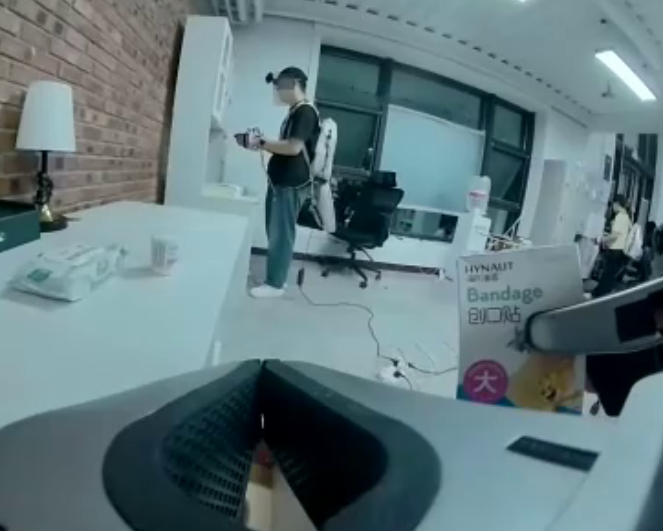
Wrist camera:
The surface at column 140, row 195 sits 1.30 metres from the camera.
From where the picture was taken, the surface at column 411, row 378 is about 1.62 metres away.
As far as I can tell, the surface at column 195, row 30 is 1.25 metres from the camera.
Looking through the camera, the surface at column 163, row 101 is about 1.35 metres away.
The depth at the surface at column 160, row 138 is 1.42 metres.
